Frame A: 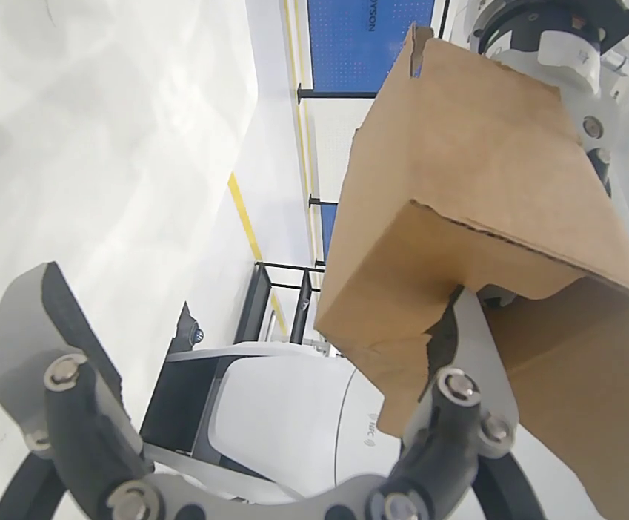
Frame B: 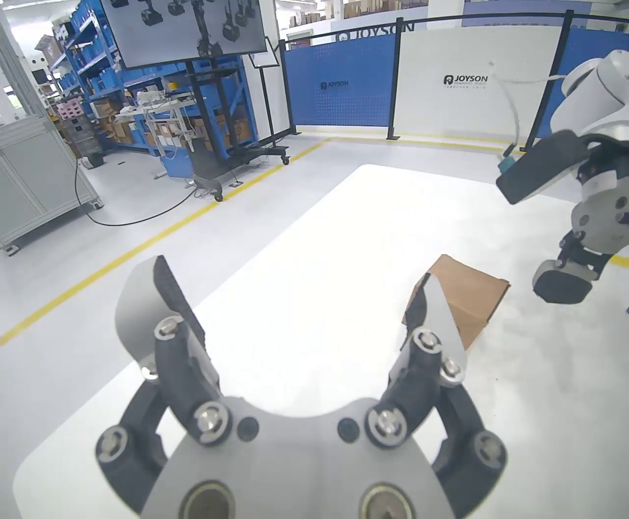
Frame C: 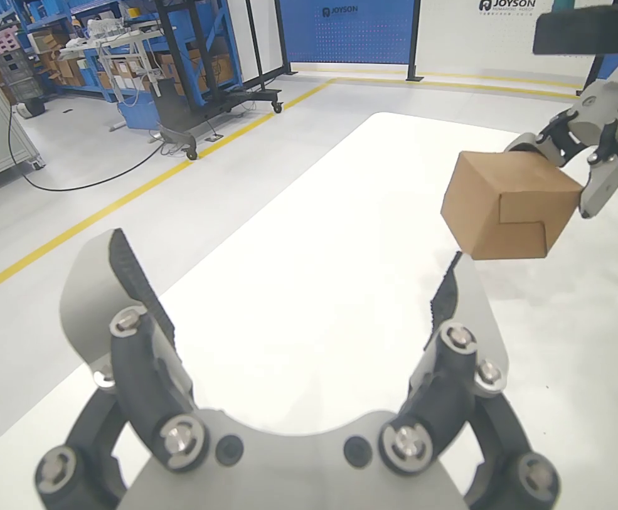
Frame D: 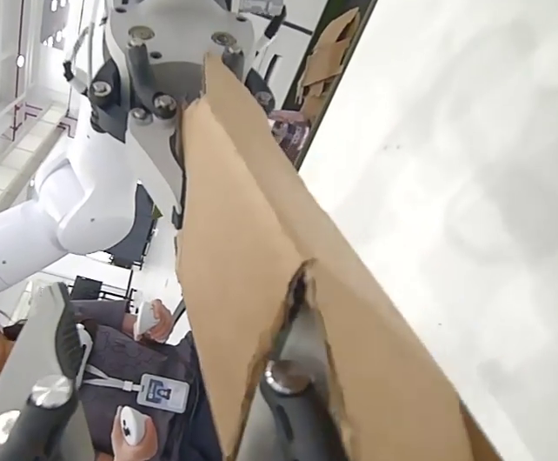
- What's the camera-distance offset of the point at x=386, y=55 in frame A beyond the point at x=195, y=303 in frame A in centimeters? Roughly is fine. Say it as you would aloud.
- one hundred twenty-seven centimetres
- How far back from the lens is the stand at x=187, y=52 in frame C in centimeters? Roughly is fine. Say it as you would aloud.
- two hundred twenty-nine centimetres
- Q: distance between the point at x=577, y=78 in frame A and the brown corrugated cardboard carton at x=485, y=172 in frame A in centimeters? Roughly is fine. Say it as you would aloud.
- eleven centimetres
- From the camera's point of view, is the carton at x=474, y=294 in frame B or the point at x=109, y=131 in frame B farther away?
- the point at x=109, y=131 in frame B
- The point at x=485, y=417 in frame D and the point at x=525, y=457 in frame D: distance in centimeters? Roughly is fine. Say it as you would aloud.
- four centimetres
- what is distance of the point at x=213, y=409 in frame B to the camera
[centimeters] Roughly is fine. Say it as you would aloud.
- six centimetres
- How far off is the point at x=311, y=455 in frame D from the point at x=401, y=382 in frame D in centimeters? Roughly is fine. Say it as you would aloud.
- three centimetres
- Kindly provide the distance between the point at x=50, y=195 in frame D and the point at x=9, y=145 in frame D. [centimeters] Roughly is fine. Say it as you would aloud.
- seven hundred forty-five centimetres
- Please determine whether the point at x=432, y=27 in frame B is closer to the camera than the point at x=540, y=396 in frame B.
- no
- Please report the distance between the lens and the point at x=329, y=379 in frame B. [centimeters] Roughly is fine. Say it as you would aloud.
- twenty-eight centimetres
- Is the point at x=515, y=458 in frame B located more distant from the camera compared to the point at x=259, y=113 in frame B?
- no
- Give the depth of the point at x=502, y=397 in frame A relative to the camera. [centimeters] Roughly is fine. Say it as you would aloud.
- nine centimetres
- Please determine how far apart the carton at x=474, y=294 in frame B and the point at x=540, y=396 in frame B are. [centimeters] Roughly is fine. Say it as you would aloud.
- fourteen centimetres
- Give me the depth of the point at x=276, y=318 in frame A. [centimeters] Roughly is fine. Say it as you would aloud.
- three hundred twenty-seven centimetres
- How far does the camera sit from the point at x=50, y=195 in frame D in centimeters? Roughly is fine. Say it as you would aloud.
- forty-three centimetres
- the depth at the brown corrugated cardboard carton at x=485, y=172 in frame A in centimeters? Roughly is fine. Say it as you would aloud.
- twelve centimetres
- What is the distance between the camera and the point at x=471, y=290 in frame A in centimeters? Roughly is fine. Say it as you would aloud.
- twelve centimetres
